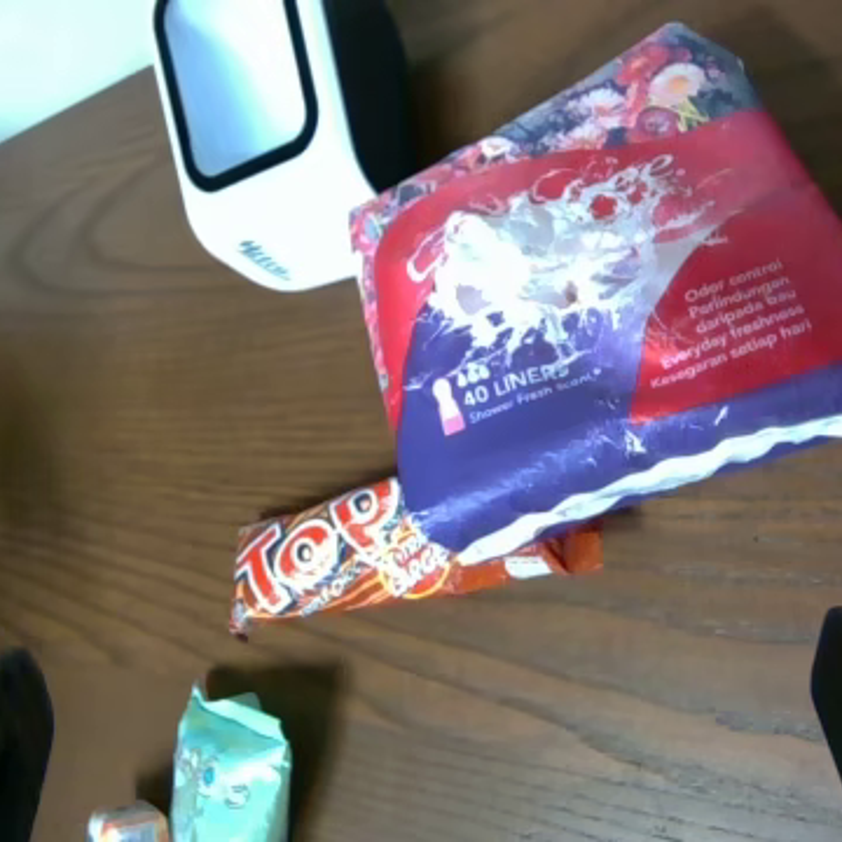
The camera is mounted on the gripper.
How far do the arm's fingertips sit from the teal packet? Report lengths in inches. Answer in a sentence. -> From the end effector fingertips to the teal packet it is 9.1 in.
